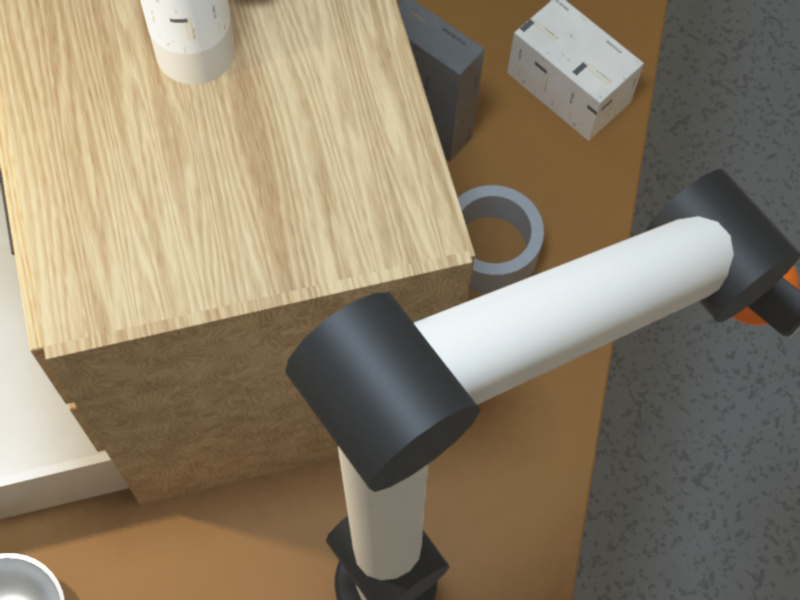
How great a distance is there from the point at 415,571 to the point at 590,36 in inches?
24.58

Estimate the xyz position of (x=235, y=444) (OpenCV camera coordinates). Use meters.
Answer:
(-0.146, 0.128, 1.157)

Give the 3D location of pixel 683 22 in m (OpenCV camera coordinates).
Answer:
(0.568, -0.556, 2.616)

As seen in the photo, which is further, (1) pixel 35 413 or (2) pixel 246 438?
(1) pixel 35 413

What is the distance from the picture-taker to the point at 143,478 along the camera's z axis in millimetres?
1178

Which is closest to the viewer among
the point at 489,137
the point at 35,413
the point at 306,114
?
the point at 306,114

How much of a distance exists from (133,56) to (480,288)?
0.482 meters

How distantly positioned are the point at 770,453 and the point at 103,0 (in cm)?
161.3

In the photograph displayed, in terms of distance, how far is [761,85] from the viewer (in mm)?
2562

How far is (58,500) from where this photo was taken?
4.018ft

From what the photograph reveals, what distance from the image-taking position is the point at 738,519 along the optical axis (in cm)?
221.9

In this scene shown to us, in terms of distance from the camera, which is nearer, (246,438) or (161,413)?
(161,413)

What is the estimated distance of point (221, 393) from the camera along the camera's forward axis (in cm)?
103.1

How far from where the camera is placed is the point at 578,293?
2.503ft

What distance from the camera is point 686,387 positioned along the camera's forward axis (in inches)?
90.98

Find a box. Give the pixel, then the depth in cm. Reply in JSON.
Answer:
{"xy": [574, 67], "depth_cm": 136.0}

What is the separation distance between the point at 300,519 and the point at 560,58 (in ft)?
1.785

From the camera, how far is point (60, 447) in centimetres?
125.6
